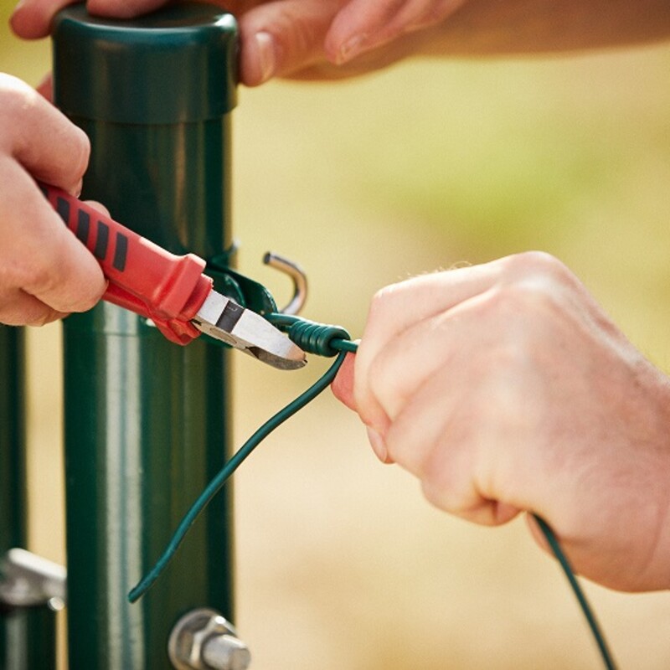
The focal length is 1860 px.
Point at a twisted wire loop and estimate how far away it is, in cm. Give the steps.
Pixel: (311, 334)
Edges: (265, 317), (350, 349)
Apparent size = √((350 − 265)² + (349 − 317)²) = 91 px
Actual size ≈ 3.2 cm
Depth = focal length × actual size / apparent size = 1860 × 3.2 / 91 = 65.4 cm
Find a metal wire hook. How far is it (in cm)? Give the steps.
Pixel: (294, 277)
Edges: (270, 251), (301, 308)
Apparent size = √((301 − 270)² + (308 − 251)²) = 65 px
Actual size ≈ 2.7 cm
Depth = focal length × actual size / apparent size = 1860 × 2.7 / 65 = 77.3 cm
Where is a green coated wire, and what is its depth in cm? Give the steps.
Pixel: (229, 471)
Edges: (128, 600), (342, 353)
Apparent size = √((342 − 128)² + (600 − 353)²) = 327 px
Actual size ≈ 11.6 cm
Depth = focal length × actual size / apparent size = 1860 × 11.6 / 327 = 66.0 cm
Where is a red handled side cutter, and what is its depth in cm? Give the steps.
Pixel: (169, 286)
Edges: (41, 188), (300, 367)
Apparent size = √((300 − 41)² + (367 − 188)²) = 315 px
Actual size ≈ 11.2 cm
Depth = focal length × actual size / apparent size = 1860 × 11.2 / 315 = 66.1 cm
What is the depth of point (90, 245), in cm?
66.3
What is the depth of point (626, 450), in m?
0.637
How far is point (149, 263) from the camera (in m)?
0.659
